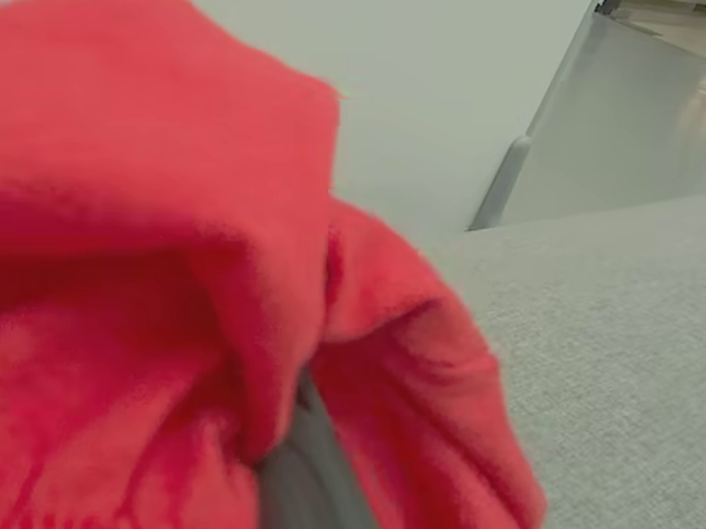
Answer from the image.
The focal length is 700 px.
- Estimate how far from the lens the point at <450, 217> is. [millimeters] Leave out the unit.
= 1051
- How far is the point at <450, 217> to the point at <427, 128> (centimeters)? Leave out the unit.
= 19
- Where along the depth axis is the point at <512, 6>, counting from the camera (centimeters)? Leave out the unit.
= 86
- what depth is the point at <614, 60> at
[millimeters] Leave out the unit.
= 3054
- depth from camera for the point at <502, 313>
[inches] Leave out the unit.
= 14
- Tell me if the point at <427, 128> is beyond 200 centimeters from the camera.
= No.
